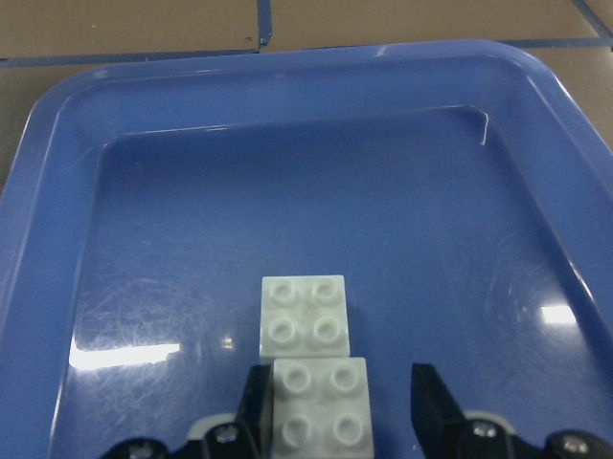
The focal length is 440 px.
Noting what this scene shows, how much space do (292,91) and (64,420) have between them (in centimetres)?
18.3

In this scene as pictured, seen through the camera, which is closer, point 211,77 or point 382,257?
point 382,257

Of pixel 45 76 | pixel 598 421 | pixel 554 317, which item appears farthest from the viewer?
pixel 45 76

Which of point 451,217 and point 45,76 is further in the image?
point 45,76

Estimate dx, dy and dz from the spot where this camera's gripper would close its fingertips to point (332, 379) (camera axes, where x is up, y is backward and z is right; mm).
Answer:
(9, 13, -4)

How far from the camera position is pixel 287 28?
31.3 cm

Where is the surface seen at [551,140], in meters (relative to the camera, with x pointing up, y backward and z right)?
(0.042, -0.215, 0.116)

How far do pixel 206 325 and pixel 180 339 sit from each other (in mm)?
11

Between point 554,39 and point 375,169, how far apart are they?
7.24 inches

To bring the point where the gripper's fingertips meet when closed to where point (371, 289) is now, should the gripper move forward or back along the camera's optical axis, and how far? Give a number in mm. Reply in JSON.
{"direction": "forward", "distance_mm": 30}

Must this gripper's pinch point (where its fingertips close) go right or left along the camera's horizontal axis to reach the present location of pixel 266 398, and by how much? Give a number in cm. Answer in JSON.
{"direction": "left", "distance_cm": 2.5}

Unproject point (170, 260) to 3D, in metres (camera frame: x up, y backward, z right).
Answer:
(-0.015, -0.198, -0.064)

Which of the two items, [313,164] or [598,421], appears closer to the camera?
[598,421]

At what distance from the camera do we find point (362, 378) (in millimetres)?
149

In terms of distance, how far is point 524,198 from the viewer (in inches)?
8.65

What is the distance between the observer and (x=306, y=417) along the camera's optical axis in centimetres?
14.0

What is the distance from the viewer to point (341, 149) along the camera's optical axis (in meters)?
0.239

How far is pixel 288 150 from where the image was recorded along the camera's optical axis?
23.8 centimetres

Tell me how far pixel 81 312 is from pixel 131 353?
0.030m

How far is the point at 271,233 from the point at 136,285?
6.3 centimetres

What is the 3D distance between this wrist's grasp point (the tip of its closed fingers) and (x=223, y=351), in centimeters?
4.9

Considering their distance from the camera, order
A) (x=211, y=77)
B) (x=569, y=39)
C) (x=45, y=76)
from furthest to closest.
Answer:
1. (x=569, y=39)
2. (x=45, y=76)
3. (x=211, y=77)

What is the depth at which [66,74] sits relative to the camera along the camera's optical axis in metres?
0.279

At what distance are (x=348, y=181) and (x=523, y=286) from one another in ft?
0.310

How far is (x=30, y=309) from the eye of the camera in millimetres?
169

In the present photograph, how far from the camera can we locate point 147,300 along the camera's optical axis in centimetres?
18.7

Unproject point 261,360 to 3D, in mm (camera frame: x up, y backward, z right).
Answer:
(-48, -159, -18)
